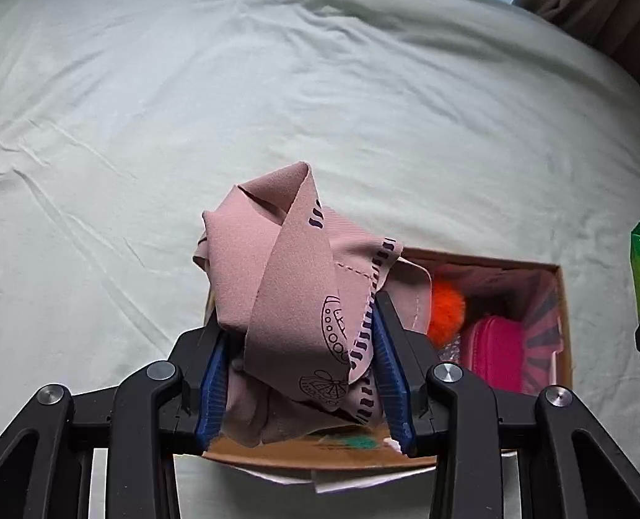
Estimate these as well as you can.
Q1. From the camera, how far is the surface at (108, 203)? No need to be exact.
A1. 35 cm

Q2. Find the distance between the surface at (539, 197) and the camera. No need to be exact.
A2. 45 cm

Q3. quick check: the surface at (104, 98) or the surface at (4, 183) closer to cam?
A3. the surface at (4, 183)

